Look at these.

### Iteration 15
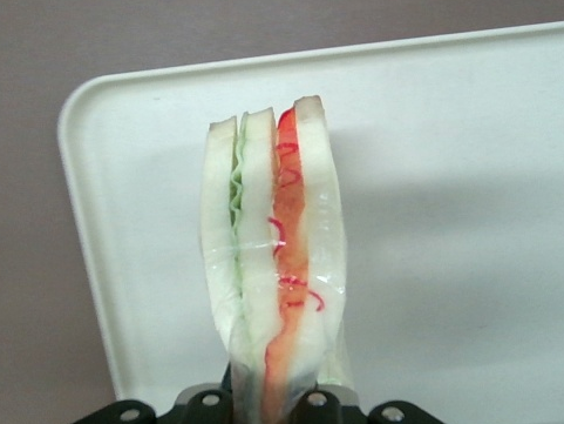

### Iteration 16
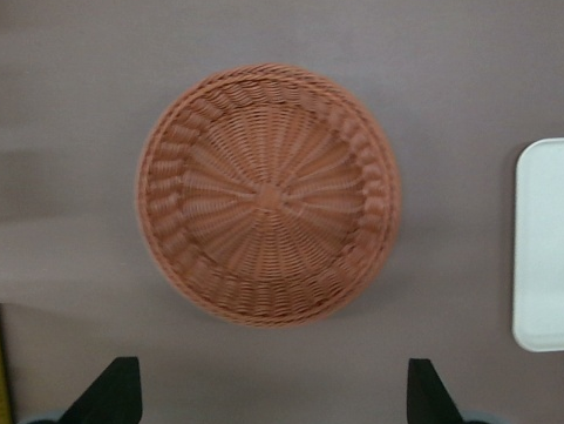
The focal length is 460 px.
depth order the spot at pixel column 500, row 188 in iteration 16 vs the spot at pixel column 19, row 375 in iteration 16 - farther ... spot at pixel column 19, row 375 in iteration 16
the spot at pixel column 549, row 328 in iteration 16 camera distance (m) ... 0.552
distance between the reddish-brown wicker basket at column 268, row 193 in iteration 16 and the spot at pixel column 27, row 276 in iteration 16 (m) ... 0.333
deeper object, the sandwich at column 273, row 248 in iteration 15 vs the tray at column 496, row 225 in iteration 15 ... tray
